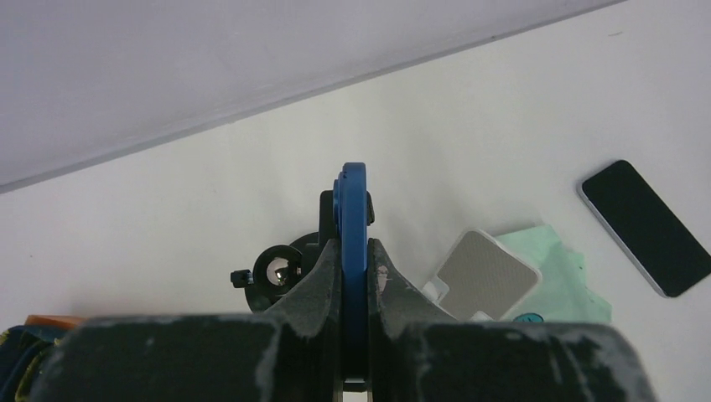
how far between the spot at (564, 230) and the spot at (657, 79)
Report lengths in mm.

251 mm

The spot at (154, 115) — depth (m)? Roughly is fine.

I'd say 0.40 m.

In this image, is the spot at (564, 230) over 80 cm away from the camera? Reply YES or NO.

NO

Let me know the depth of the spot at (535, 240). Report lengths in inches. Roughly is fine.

Around 14 in.

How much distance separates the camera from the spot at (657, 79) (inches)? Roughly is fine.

Roughly 18 in.

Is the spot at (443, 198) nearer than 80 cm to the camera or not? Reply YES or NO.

YES

